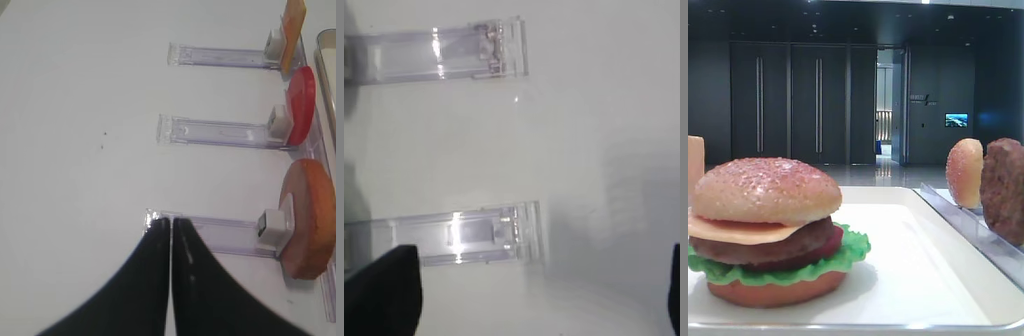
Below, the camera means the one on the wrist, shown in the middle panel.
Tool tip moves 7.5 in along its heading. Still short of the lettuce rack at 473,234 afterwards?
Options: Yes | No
No
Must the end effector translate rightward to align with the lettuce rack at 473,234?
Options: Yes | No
No
